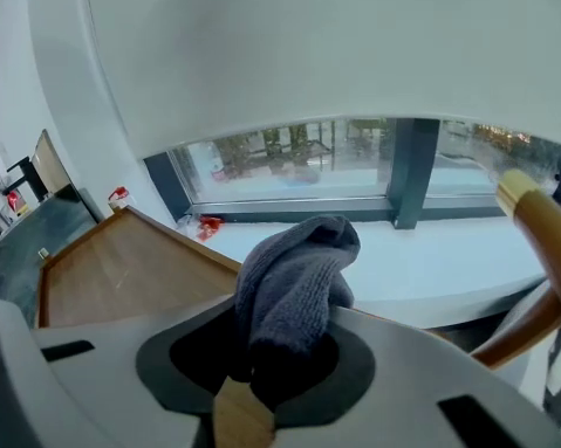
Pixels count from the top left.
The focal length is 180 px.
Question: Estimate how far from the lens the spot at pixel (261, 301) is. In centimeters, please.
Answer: Its depth is about 8.5 centimeters.

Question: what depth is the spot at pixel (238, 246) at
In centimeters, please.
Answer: I'd say 62.0 centimeters.

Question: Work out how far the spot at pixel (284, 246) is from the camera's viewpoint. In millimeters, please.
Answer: Estimated at 99 millimeters.

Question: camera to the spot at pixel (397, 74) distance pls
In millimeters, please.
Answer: The camera is 254 millimeters from the spot at pixel (397, 74).

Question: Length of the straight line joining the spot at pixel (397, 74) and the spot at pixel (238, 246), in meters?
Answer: Approximately 0.662 meters.

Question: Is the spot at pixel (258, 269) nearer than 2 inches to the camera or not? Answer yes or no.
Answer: no

